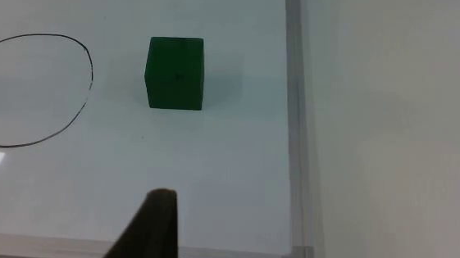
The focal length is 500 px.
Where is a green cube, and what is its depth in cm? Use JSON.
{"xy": [175, 73], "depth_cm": 42.5}
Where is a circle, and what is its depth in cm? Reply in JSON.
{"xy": [21, 88], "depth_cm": 49.2}
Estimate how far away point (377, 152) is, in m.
0.430
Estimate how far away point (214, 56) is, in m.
0.508
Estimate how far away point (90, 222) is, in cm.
39.9
